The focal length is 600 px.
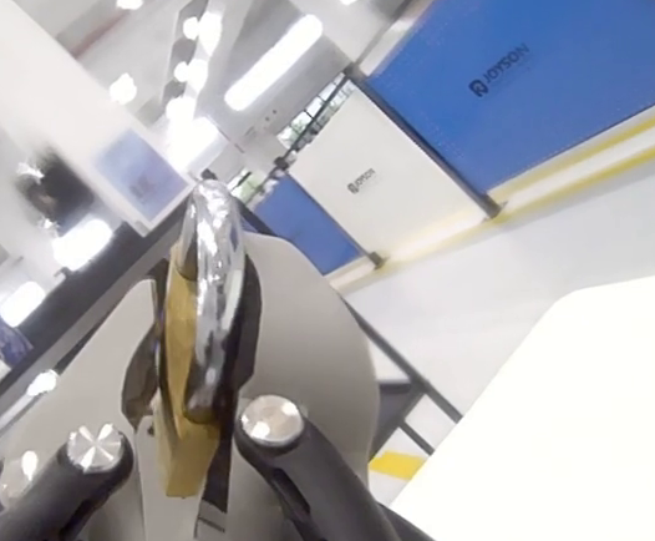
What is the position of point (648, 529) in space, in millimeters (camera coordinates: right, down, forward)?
(207, 170, 424)

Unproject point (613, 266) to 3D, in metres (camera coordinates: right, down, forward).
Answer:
(0.950, -0.007, 2.245)

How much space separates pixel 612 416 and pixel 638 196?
2.171 meters

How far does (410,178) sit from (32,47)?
2.369 m

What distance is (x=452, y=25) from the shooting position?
295.0 cm

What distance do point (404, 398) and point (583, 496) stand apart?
38.42 inches

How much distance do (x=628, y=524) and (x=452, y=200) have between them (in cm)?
346.1

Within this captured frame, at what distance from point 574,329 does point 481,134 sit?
2835 mm

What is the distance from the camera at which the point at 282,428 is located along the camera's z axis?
0.294 feet

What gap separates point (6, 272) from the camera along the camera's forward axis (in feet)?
18.727

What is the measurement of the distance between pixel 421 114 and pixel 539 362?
3.003 m

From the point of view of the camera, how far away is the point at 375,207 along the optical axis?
4361mm

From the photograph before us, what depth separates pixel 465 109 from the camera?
10.847 feet

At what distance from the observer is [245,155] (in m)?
6.281

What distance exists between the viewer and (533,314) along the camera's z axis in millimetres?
2442

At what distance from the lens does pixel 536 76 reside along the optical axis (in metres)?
2.917

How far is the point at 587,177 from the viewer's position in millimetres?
2999

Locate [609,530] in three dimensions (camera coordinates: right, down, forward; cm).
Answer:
(19.3, 18.1, 44.7)
